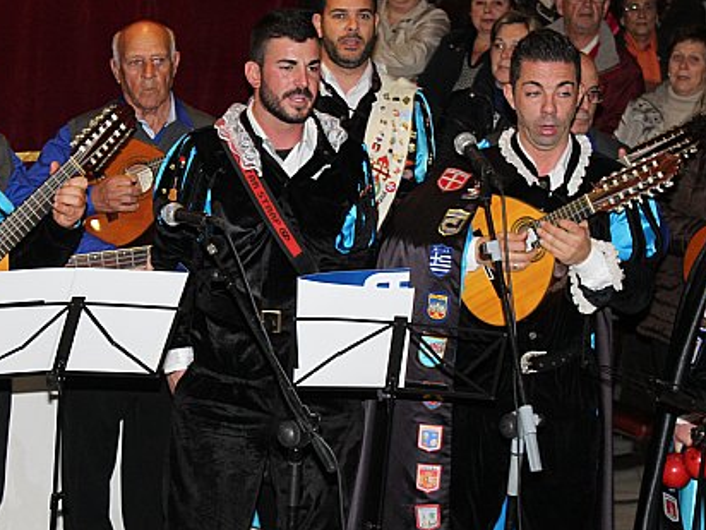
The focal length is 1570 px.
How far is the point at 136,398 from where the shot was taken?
19.8 ft

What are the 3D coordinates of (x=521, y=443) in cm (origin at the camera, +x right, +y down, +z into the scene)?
(48, 51, 451)

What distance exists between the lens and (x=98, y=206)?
573 cm

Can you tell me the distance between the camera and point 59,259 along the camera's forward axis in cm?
503

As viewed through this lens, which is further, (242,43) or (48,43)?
(242,43)

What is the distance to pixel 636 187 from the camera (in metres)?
4.92

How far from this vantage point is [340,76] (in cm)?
630

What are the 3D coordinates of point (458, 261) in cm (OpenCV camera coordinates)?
(34, -1, 504)

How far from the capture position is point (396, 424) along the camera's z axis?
523 centimetres

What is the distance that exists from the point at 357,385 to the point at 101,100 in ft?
9.65

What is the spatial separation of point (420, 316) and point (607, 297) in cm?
59

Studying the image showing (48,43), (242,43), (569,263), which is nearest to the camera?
(569,263)

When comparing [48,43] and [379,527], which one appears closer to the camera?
[379,527]

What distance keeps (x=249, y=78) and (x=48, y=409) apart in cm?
171

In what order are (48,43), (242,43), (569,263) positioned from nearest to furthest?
(569,263) < (48,43) < (242,43)

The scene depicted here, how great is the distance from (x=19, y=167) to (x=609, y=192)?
2.19m

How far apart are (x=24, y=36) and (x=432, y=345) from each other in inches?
96.1

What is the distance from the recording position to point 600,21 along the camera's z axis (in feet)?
27.2

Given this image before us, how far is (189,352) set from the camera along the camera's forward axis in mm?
5204

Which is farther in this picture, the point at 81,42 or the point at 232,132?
the point at 81,42

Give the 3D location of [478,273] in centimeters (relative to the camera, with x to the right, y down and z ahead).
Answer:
(40, 3, 507)

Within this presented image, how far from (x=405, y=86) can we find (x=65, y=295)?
7.95ft

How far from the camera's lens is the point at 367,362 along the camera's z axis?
4.42 metres
